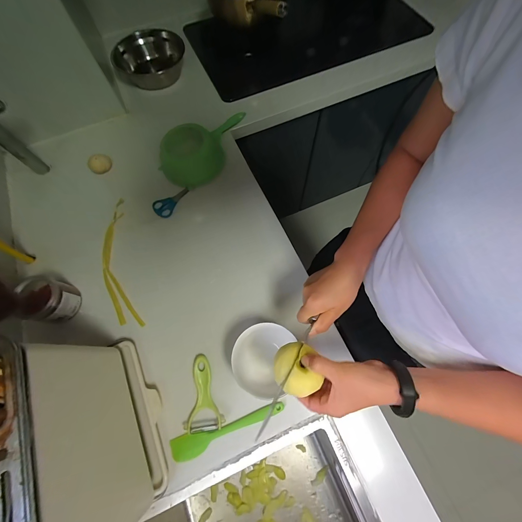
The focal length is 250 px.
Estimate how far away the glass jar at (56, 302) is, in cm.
49.8
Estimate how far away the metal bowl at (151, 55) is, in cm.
78.3
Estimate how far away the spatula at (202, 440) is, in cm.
44.4
